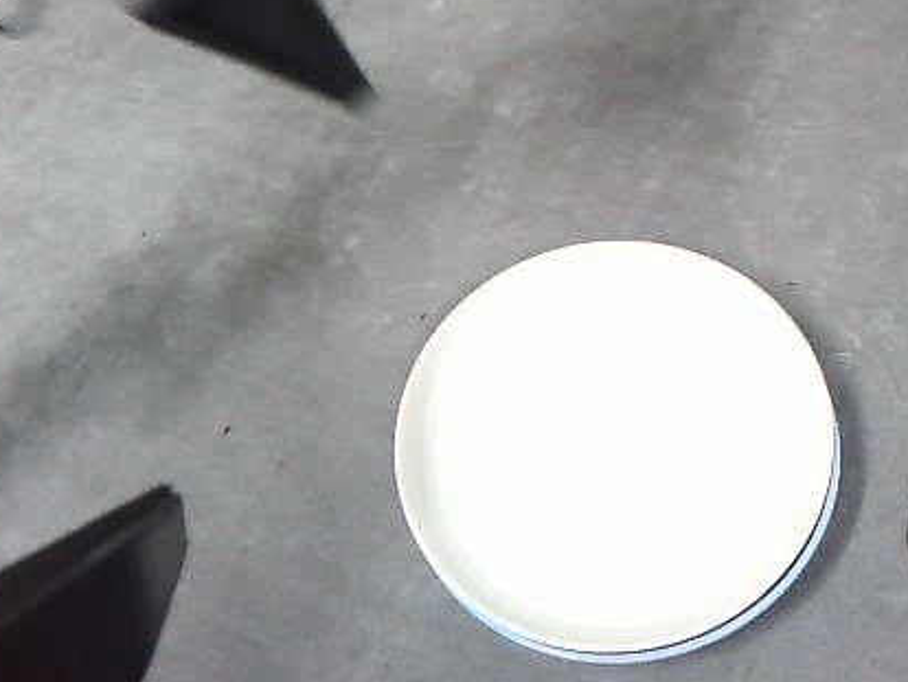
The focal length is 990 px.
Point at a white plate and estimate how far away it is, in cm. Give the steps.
Location: (619, 457)
Edge pixels: (395, 450), (836, 450)
Span in pixels = 836 - 395 = 441 px
Physical span ≈ 20.5 cm
Depth = focal length × physical span / span in pixels = 990 × 20.5 / 441 = 46.0 cm
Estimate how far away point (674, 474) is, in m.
0.466
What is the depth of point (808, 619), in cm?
41.8
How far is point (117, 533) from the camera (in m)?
0.107
